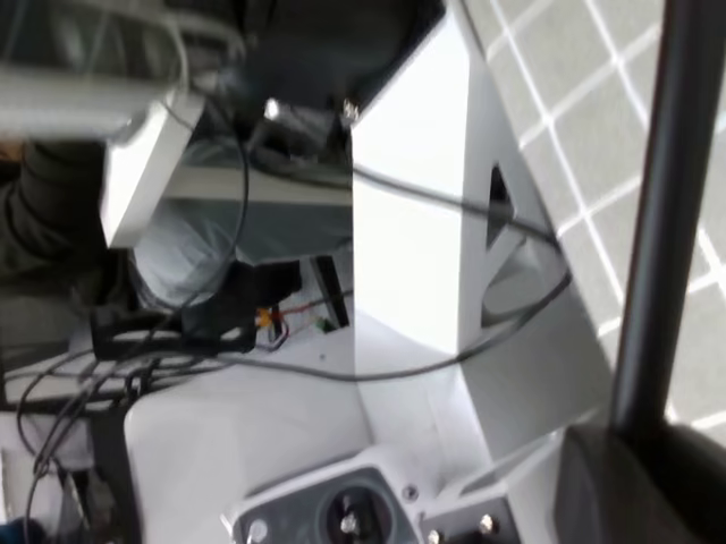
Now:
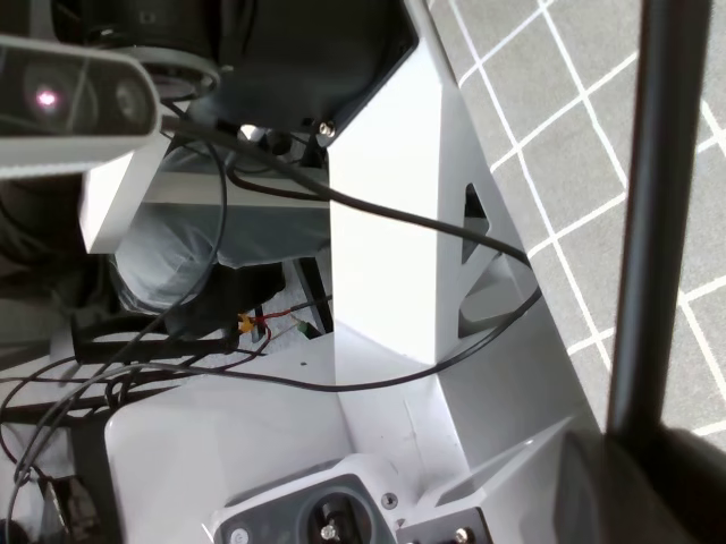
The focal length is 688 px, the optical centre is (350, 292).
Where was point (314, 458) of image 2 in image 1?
[334, 451]
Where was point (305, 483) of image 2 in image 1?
[324, 474]
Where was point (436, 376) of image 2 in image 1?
[458, 367]
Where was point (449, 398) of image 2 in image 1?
[472, 389]
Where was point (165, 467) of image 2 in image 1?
[183, 458]
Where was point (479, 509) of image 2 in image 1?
[504, 499]
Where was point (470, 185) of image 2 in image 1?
[496, 168]
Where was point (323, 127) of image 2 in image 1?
[347, 103]
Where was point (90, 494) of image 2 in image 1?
[109, 486]
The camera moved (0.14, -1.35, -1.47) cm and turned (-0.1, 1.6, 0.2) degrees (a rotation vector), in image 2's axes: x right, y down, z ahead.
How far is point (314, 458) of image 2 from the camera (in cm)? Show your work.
Match in image 1: (334, 451)
Lens distortion: small
Corrected for the turn = (334, 451) rotated by (0.1, -1.6, -0.2) degrees = (315, 450)
Shift in y = 450 - 458 = -8 px, too small to triangulate
Depth: about 83.9 cm
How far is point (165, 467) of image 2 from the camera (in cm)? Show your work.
Match in image 1: (183, 458)
Lens distortion: small
Corrected for the turn = (183, 458) rotated by (0.1, -1.6, -0.2) degrees = (163, 459)
Shift in y = 459 - 467 = -8 px, too small to triangulate
Depth: about 84.6 cm
